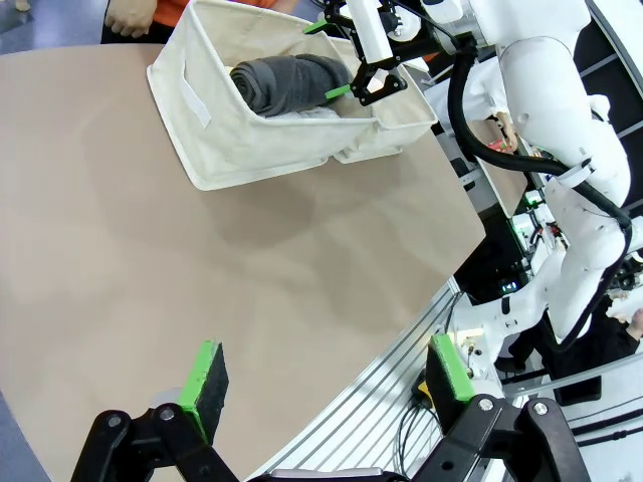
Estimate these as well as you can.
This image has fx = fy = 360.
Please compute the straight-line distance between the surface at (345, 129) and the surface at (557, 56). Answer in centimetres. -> approx. 30.0cm
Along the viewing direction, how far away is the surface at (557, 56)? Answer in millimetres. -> approx. 288mm
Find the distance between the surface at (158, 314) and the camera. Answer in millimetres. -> approx. 350mm
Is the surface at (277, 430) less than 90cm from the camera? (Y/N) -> Y
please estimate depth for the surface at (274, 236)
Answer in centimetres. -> approx. 49.9cm
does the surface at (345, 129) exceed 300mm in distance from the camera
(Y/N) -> Y
